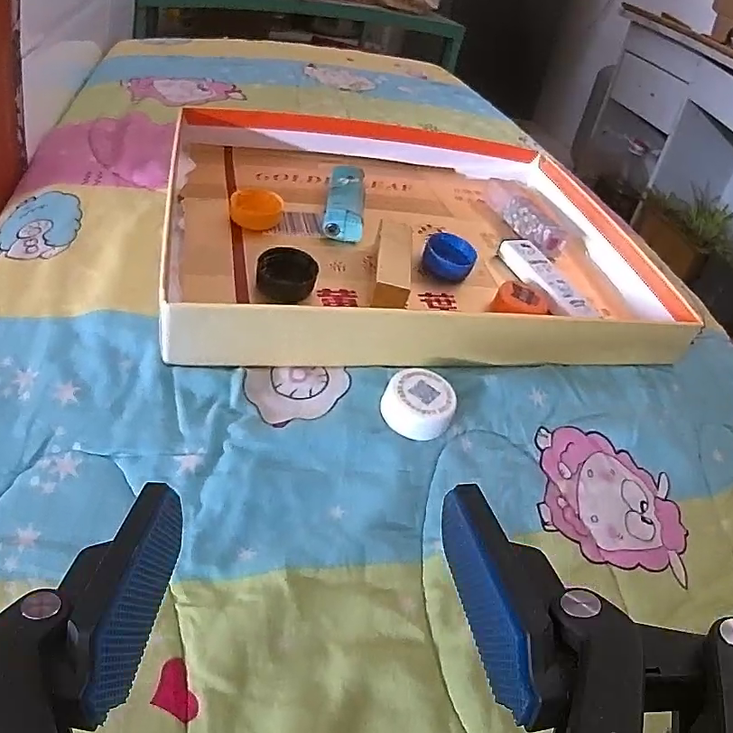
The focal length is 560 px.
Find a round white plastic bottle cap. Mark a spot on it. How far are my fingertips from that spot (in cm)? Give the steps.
Where the fingertips would meet: at (314, 494), depth: about 13.1 cm
Round white plastic bottle cap: at (418, 405), depth: about 21.8 cm
Ahead = object depth - fingertip depth = 21.8 - 13.1 = 8.7 cm
Right of the fingertips: about 4.1 cm
Down from the fingertips: about -1.2 cm
Total distance = sqrt(ahead^2 + right^2 + down^2) = sqrt(8.7^2 + 4.1^2 + (-1.2)^2) = 9.7 cm
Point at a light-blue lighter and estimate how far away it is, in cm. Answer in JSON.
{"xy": [343, 226], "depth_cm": 30.7}
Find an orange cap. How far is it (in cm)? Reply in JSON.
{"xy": [258, 209], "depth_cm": 31.3}
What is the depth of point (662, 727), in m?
0.14
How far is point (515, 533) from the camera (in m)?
0.19
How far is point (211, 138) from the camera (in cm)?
38.3
